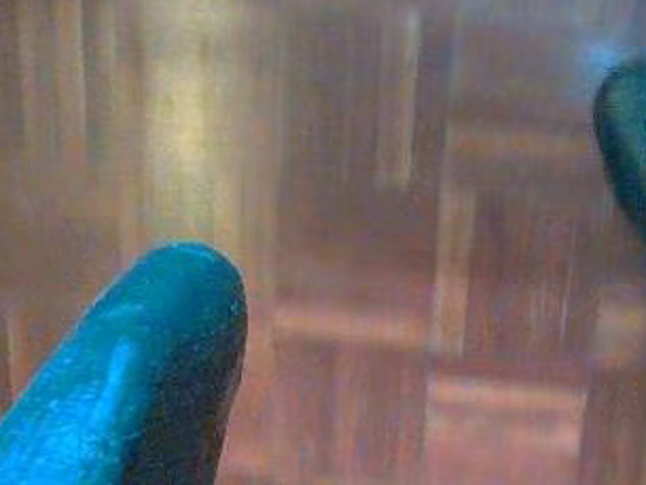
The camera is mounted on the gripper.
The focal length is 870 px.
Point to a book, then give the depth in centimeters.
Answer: no book in this image
48 centimeters — is pixel (265, 176) closer than that to the camera? Return a boolean.
Answer: false
distance from camera to pixel (346, 223)?
Answer: 66.4 centimeters
Give a pixel on the wood floor, and its distance along the optical axis in centimeters.
Answer: (395, 60), 62.6 centimeters
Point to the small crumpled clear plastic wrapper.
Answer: not in the image
